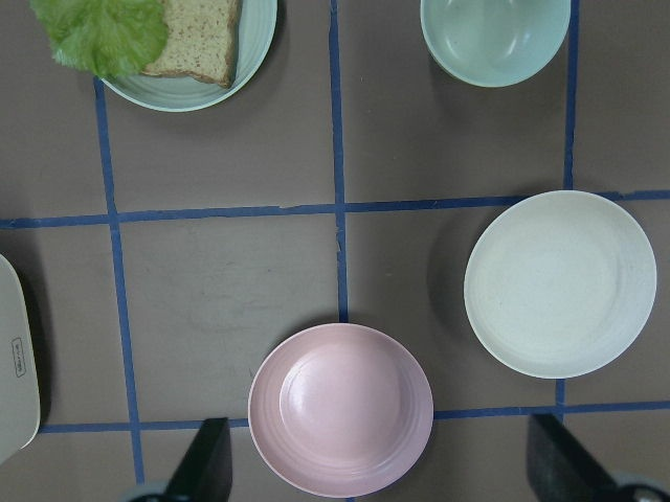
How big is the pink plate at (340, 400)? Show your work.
Physical size ≈ 20.0 cm
Endpoints: (277, 473), (404, 347)
Apparent size = √((404 - 277)² + (473 - 347)²) = 179 px
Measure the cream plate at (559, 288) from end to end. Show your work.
Physical size ≈ 20.0 cm
Endpoints: (491, 353), (630, 214)
Apparent size = √((630 - 491)² + (353 - 214)²) = 197 px
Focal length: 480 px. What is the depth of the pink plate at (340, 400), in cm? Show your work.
Depth = focal length × physical size / apparent size = 480 × 20.0 / 179 = 53.6 cm
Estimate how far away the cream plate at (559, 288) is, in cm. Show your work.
Depth = focal length × physical size / apparent size = 480 × 20.0 / 197 = 48.7 cm
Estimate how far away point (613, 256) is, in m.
0.52
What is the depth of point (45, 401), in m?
0.55
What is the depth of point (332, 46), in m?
0.49
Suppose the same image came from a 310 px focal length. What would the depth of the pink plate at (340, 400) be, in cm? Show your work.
Depth = focal length × physical size / apparent size = 310 × 20.0 / 179 = 34.6 cm
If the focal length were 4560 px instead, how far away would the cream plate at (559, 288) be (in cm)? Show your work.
Depth = focal length × physical size / apparent size = 4560 × 20.0 / 197 = 462.9 cm
